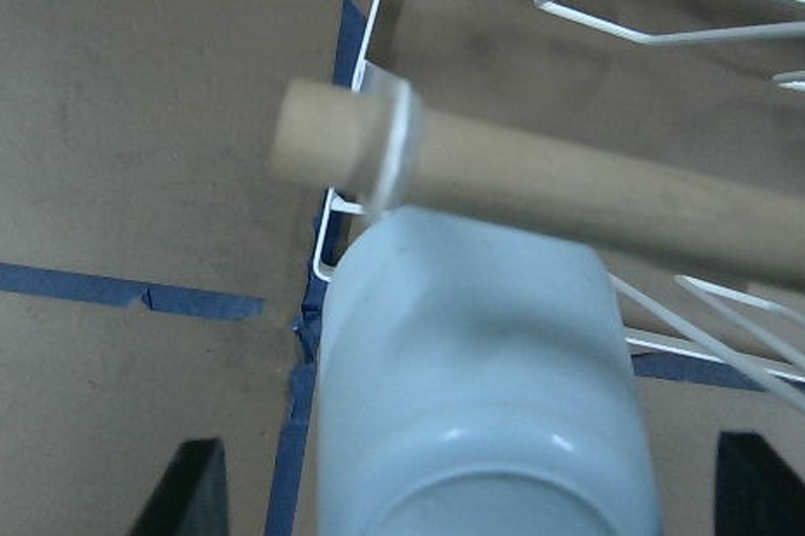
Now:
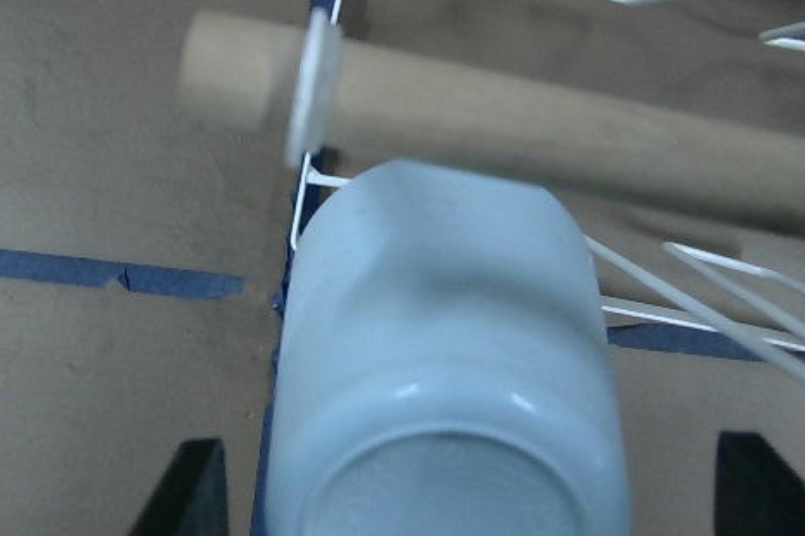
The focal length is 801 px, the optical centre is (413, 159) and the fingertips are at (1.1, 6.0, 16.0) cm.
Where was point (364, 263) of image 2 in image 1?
[407, 304]
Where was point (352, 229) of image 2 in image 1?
[392, 268]
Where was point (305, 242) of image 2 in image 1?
[340, 276]
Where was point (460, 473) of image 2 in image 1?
[507, 510]
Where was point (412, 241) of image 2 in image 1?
[454, 283]
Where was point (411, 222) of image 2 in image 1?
[451, 263]
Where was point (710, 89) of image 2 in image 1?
[723, 126]
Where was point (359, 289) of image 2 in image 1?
[403, 330]
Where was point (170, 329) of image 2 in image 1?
[190, 348]
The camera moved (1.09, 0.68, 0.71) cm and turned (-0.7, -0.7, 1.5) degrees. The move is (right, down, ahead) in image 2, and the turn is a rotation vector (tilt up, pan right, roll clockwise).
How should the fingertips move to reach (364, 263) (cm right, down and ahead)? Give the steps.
In image 1: (407, 304)
Lens distortion: small
Without the rotation = (407, 304) rotated by (0.7, 0.7, -1.5) degrees = (420, 294)
Parallax in x = 420 - 364 = 56 px
Pixels from centre = 420 - 413 = 7 px
Depth = (focal length × move right - pixels from centre × move ahead) / parallax = (801 × 1.09 - 7 × 0.71) / 56 = (873.09 - 4.97) / 56 = 868.12 / 56 = 15.5 cm
Right of the camera = (x - centre x) × depth / focal length = (364 - 413) × 15.5 / 801 = -0.9 cm
Down from the camera = (y - centre y) × depth / focal length = (263 - 159) × 15.5 / 801 = 2.0 cm
Offset = (right, down, depth) - fingertips = (-0.9, 2.0, 15.5) - (1.1, 6.0, 16.0) = (-2.0, -4.0, -0.5) cm
Between the fingers? no
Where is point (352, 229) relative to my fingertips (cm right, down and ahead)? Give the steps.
In image 1: (392, 268)
Lens distortion: small
Without the rotation = (392, 268) rotated by (0.7, 0.7, -1.5) degrees = (405, 258)
Parallax in x = 405 - 352 = 53 px
Pixels from centre = 405 - 413 = -8 px
Depth = (focal length × move right - pixels from centre × move ahead) / parallax = (801 × 1.09 - (-8) × 0.71) / 53 = (873.09 - (-5.68)) / 53 = 878.77 / 53 = 16.6 cm
Right of the camera = (x - centre x) × depth / focal length = (352 - 413) × 16.6 / 801 = -1.3 cm
Down from the camera = (y - centre y) × depth / focal length = (229 - 159) × 16.6 / 801 = 1.5 cm
Offset = (right, down, depth) - fingertips = (-1.3, 1.5, 16.6) - (1.1, 6.0, 16.0) = (-2.4, -4.5, 0.6) cm
Between the fingers? no
